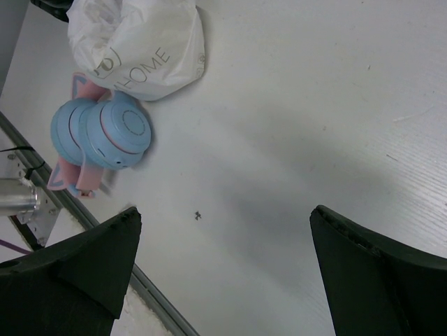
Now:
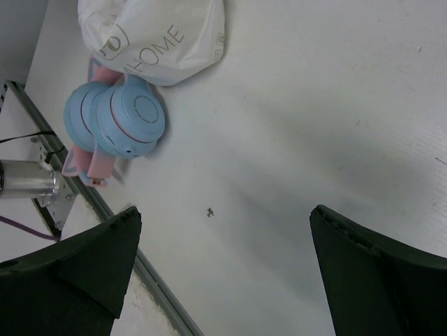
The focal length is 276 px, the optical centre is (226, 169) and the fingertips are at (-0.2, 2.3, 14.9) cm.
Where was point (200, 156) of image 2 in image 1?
[185, 164]
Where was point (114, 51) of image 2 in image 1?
[107, 71]
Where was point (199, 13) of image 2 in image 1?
[182, 36]
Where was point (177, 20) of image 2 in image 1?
[164, 43]
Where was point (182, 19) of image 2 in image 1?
[168, 42]
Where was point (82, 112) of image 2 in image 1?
[70, 126]
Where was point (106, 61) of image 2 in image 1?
[98, 80]
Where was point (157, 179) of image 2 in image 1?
[145, 188]
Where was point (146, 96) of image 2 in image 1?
[133, 111]
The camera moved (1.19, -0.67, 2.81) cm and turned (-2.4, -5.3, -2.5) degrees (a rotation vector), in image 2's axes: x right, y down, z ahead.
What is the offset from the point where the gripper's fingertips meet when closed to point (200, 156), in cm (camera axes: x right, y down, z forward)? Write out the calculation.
Same point in image 1: (185, 164)
Lens distortion: small, but the shift is too small to rely on once the turn is undone
Estimated depth ≈ 30.8 cm
Right of the camera = (x - centre x) * depth / focal length = (200 - 226) * 30.8 / 276 = -2.9 cm
Down from the camera = (y - centre y) * depth / focal length = (156 - 169) * 30.8 / 276 = -1.5 cm
Offset = (right, down, depth) - fingertips = (-2.9, -1.5, 30.8) - (-0.2, 2.3, 14.9) = (-2.7, -3.8, 15.9) cm
Between the fingers? no
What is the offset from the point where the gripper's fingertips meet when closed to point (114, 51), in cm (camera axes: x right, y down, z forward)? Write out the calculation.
Same point in image 1: (107, 71)
Lens distortion: small
With the camera's turn undone = (107, 71) rotated by (2.4, 5.3, 2.5) degrees = (139, 57)
Shift in x = 139 - 114 = 25 px
Pixels from centre = 139 - 226 = -87 px
Depth = (focal length * move right - pixels from centre * move ahead) / shift = (276 * 1.19 - (-87) * 2.81) / 25 = (328.44 - (-244.47)) / 25 = 572.91 / 25 = 22.9 cm
Right of the camera ≈ -9.5 cm
Down from the camera ≈ -9.9 cm
Offset = (right, down, depth) - fingertips = (-9.5, -9.9, 22.9) - (-0.2, 2.3, 14.9) = (-9.3, -12.2, 8.0) cm
Between the fingers? no
